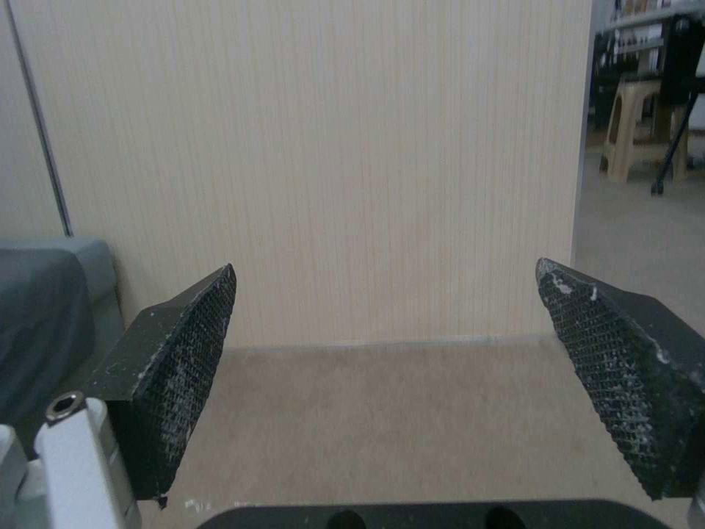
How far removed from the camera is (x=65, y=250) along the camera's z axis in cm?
78.1

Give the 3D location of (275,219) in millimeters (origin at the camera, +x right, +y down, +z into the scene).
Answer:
(-186, -80, 849)

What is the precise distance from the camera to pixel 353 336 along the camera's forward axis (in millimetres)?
923

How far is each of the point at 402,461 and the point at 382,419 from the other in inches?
3.52

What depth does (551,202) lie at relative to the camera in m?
0.773

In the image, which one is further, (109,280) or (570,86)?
(109,280)

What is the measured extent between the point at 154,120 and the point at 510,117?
2.529 feet

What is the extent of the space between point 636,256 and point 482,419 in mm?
833

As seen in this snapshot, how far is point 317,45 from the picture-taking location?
2.359 ft

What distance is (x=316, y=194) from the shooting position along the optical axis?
820 mm

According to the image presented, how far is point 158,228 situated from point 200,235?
0.107 m

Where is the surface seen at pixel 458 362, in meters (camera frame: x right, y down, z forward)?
(0.232, 0.164, 0.789)

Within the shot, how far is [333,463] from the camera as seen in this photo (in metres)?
0.605

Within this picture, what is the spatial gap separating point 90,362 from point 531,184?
1.056 meters

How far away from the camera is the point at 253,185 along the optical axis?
0.827 metres

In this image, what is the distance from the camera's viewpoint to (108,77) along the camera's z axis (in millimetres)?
777

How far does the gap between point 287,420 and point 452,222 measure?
480 millimetres

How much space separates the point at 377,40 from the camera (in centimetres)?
70.1

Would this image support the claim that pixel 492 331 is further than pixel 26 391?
Yes

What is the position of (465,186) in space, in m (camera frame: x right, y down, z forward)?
(0.246, -0.127, 0.780)
